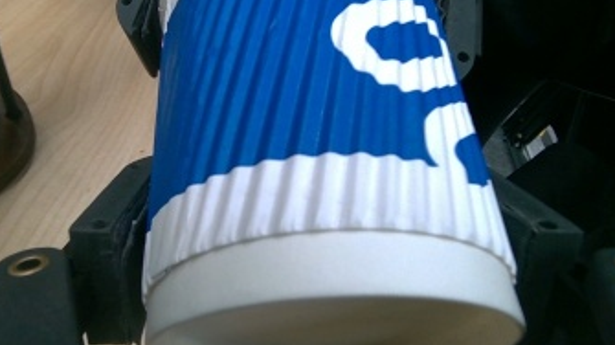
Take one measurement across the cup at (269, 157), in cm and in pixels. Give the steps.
True size ≈ 5.1 cm
Edge pixels: (155, 157), (483, 157)
Size in the image = 483 - 155 = 328 px
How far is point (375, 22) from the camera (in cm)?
6.2
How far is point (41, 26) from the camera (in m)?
0.306
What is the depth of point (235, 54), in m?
0.060
